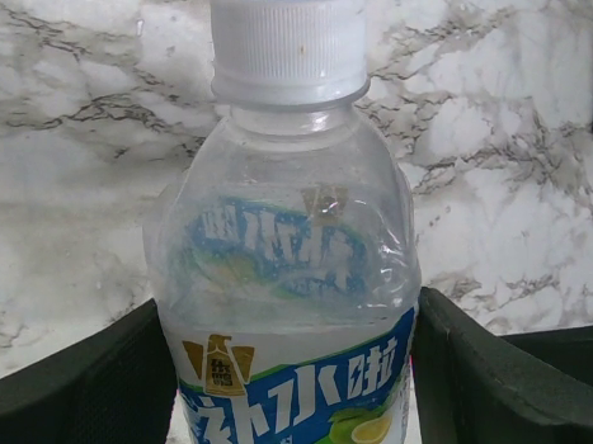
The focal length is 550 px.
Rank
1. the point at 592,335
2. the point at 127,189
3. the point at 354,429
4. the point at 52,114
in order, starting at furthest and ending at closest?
the point at 127,189 → the point at 52,114 → the point at 592,335 → the point at 354,429

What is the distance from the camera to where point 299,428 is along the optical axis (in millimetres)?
127

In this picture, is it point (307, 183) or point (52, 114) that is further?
point (52, 114)

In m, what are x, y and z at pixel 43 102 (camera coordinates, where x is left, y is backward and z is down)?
(0.106, -0.237, -0.051)

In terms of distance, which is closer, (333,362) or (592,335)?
(333,362)

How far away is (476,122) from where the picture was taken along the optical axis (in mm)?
404

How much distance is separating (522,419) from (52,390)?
0.212ft

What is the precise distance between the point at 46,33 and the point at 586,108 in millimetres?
450

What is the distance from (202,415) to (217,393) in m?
0.010

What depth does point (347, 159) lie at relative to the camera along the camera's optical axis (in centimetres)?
12.0

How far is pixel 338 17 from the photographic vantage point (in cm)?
10.4

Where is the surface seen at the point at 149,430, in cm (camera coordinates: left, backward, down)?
(3.0, -11.3, 4.3)

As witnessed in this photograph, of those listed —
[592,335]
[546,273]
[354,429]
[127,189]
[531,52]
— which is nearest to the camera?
[354,429]

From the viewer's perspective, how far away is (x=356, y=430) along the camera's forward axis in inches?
5.15

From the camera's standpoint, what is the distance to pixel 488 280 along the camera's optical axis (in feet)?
1.580

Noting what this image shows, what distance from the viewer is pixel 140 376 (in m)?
0.108

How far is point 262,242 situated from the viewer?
0.113 metres

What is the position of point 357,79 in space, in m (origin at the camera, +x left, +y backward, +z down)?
(-0.013, -0.114, -0.029)

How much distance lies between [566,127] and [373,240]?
0.437m

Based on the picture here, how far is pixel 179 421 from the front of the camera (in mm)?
333

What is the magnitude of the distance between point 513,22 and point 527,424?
0.393 meters

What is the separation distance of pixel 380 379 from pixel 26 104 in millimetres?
191

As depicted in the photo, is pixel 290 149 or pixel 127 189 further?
pixel 127 189
